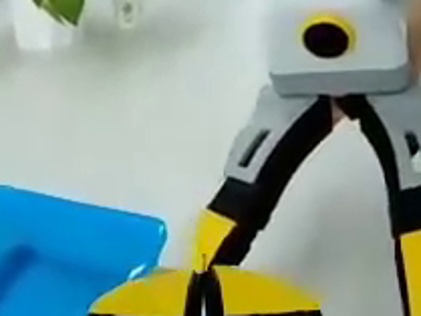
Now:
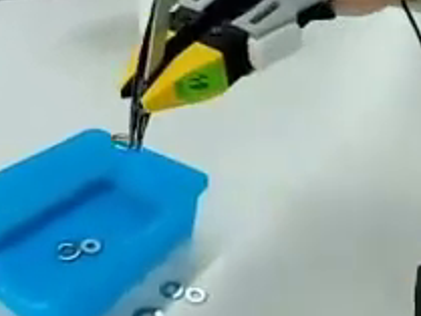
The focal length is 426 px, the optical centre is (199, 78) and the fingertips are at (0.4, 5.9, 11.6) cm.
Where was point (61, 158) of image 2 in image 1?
out of view
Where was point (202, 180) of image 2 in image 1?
[160, 229]
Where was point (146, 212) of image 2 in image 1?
[87, 281]
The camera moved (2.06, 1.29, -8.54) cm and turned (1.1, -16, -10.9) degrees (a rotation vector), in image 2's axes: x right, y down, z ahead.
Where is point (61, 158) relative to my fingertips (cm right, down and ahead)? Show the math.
Match in image 1: out of view, so can't triangulate
Estimated depth ≈ 33.4 cm
Right of the camera ≈ -11.3 cm
Down from the camera ≈ 6.5 cm
Offset = (right, down, depth) - fingertips = (-11.3, 6.5, 33.4) - (0.4, 5.9, 11.6) = (-11.7, 0.6, 21.8) cm
Between the fingers? no
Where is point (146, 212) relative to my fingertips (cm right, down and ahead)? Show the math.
Match in image 1: (87, 281)
Lens distortion: too large to triangulate
Estimated depth ≈ 34.0 cm
Right of the camera ≈ -4.4 cm
Down from the camera ≈ 11.1 cm
Offset = (right, down, depth) - fingertips = (-4.4, 11.1, 34.0) - (0.4, 5.9, 11.6) = (-4.8, 5.2, 22.4) cm
Between the fingers? no
